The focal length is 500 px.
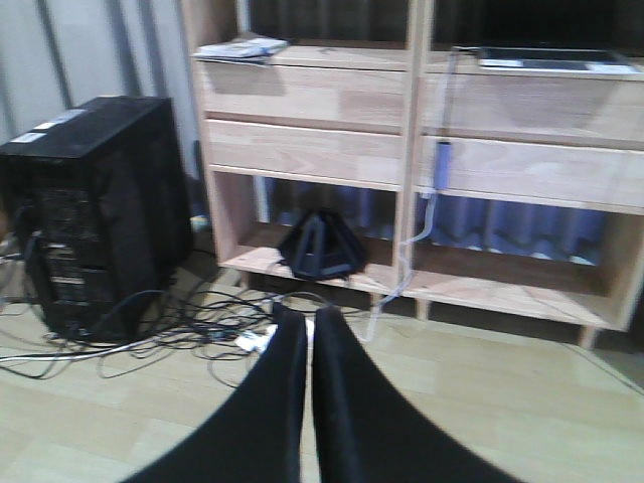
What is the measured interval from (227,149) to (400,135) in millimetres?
493

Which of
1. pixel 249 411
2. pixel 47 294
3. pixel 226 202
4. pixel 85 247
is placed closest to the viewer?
pixel 249 411

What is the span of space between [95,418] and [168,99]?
973mm

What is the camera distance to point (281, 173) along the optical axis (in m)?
1.405

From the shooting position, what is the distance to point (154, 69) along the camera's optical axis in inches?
69.75

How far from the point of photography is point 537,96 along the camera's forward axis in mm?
1119

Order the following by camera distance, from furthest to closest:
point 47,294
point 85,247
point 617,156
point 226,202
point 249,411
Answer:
point 226,202, point 47,294, point 85,247, point 617,156, point 249,411

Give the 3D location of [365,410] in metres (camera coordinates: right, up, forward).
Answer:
(0.008, -0.028, 0.075)

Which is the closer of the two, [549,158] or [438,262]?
[549,158]

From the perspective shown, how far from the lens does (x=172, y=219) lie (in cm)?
169.1

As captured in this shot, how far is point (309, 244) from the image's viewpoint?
1.546m

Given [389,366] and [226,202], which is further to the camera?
[226,202]

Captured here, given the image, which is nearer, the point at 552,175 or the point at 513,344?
the point at 552,175

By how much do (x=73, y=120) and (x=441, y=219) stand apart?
1.199 metres

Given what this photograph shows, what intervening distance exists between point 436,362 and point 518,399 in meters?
0.221

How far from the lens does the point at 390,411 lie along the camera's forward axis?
7.5 cm

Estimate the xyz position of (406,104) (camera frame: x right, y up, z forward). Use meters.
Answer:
(0.228, 0.282, 1.204)

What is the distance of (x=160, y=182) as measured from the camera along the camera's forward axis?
159.1cm

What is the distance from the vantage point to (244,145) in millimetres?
1397

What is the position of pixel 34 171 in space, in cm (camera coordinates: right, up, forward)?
(-66.5, 11.9, 120.7)

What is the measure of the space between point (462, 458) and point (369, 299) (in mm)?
1581

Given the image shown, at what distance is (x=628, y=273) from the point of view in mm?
1318

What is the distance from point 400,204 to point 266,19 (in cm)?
75.0
